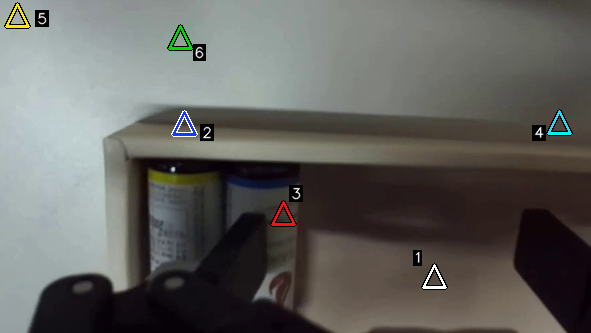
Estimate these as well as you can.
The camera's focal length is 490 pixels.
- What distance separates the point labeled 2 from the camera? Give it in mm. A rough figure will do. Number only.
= 168
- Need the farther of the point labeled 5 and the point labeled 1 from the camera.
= point labeled 1
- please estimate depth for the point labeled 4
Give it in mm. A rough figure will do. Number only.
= 174
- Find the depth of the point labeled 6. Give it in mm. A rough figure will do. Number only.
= 161
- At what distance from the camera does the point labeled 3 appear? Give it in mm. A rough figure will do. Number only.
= 154
